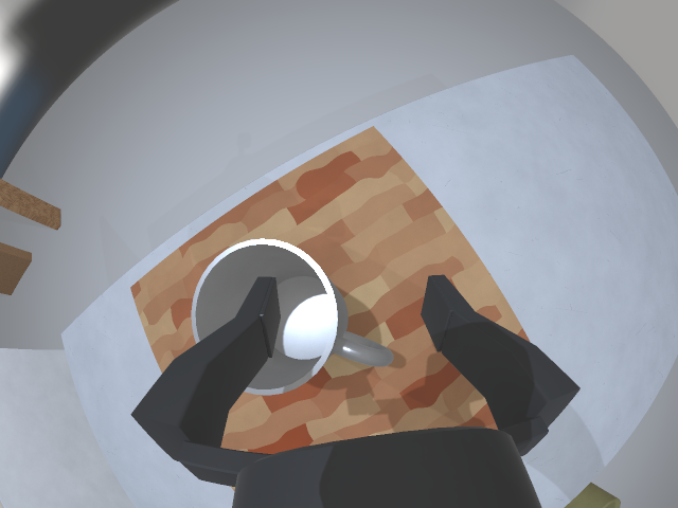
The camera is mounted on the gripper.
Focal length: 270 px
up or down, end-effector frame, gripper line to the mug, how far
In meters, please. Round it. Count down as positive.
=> 0.08
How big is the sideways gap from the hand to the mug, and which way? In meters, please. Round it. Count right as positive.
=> -0.04
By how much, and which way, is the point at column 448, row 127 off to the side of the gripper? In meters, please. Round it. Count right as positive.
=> 0.13
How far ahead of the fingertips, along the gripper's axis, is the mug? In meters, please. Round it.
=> 0.10
